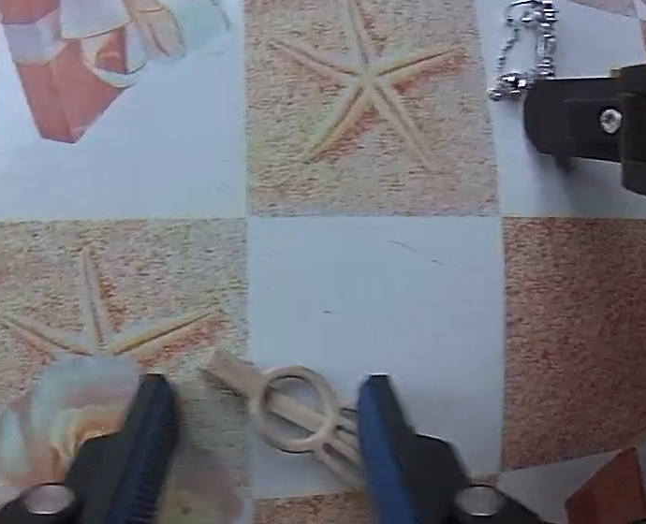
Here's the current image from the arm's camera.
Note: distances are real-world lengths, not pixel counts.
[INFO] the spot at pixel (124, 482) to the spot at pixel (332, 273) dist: 0.070 m
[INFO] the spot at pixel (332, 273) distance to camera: 0.134 m
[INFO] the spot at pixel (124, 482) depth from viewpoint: 0.080 m
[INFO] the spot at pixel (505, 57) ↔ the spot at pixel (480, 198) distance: 0.041 m
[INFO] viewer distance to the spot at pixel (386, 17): 0.140 m
